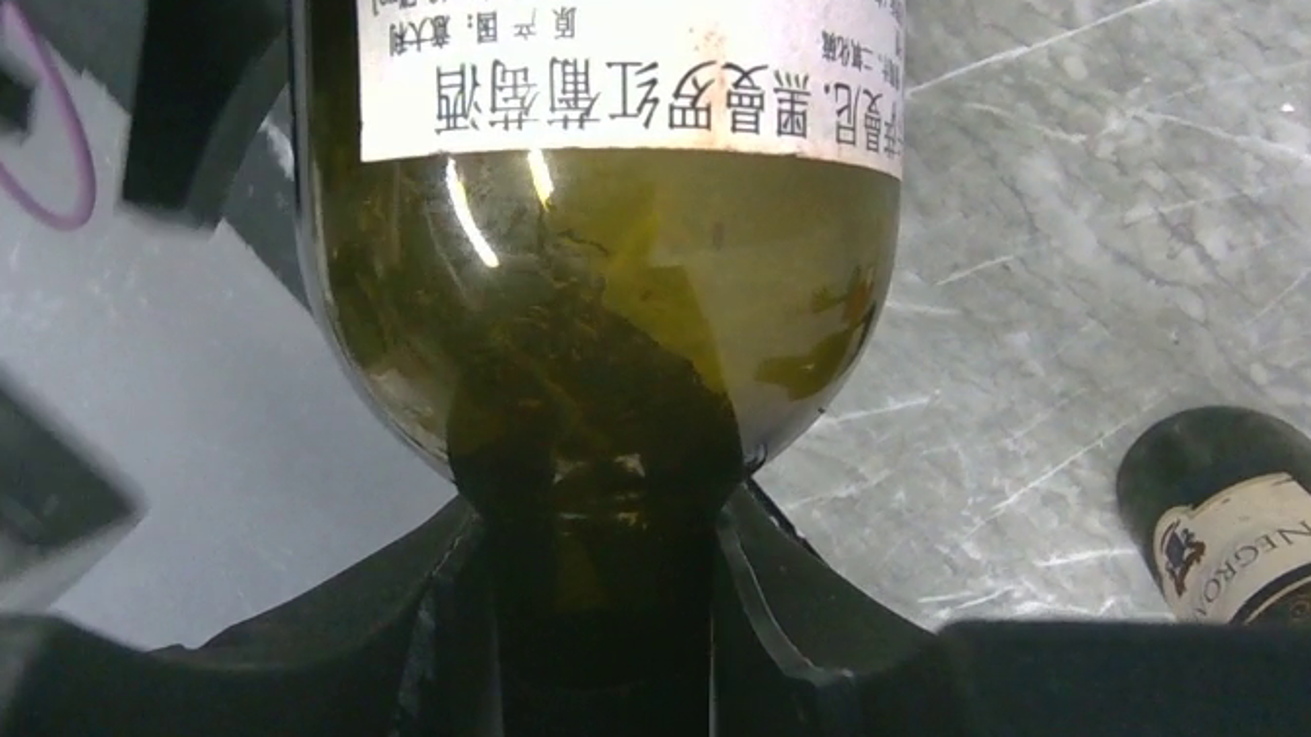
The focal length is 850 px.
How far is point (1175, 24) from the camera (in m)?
0.30
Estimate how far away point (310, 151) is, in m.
0.10
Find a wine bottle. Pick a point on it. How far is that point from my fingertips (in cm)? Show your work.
Where the fingertips would meet: at (609, 471), depth ≈ 14.9 cm
Wine bottle: at (600, 75), depth ≈ 7.7 cm
Forward = object depth − fingertip depth = 7.7 − 14.9 = -7.2 cm
Right of the fingertips ≈ 0.2 cm
Down from the fingertips ≈ -4.5 cm
Distance = √(forward² + right² + down²) = √((-7.2)² + 0.2² + (-4.5)²) = 8.5 cm
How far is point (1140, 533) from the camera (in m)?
0.33
